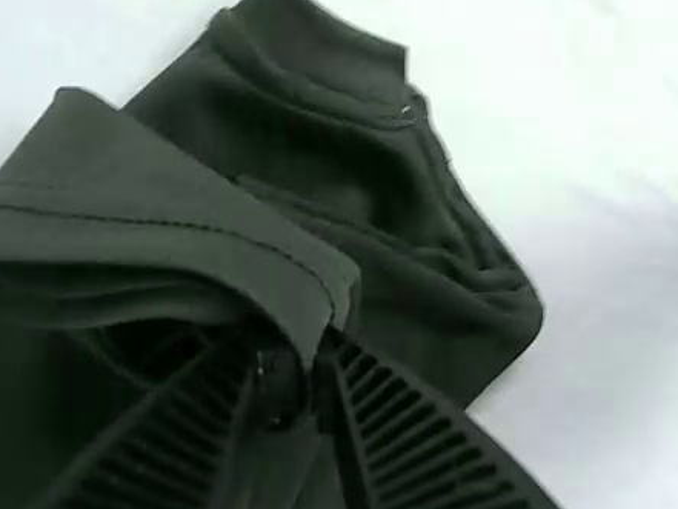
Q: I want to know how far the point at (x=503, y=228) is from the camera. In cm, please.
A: Estimated at 22.4 cm.
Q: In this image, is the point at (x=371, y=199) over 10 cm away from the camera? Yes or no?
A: Yes
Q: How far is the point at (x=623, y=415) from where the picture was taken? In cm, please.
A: 22.3 cm or so.
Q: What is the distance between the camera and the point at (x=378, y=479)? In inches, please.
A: I'd say 3.7 in.
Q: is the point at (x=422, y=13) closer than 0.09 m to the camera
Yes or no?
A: No
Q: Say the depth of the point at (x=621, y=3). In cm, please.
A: It's roughly 22.5 cm from the lens.
